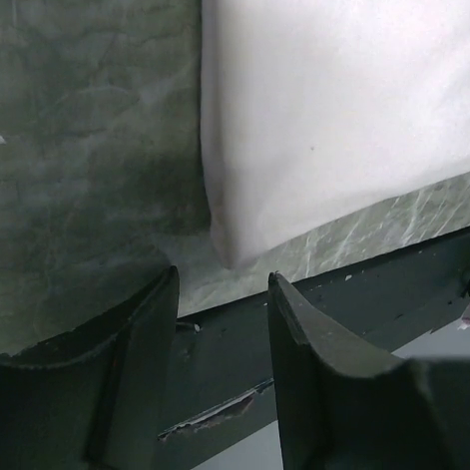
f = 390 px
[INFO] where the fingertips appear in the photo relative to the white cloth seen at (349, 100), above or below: below
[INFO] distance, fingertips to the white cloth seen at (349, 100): 0.080 metres
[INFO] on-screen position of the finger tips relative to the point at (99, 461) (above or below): above
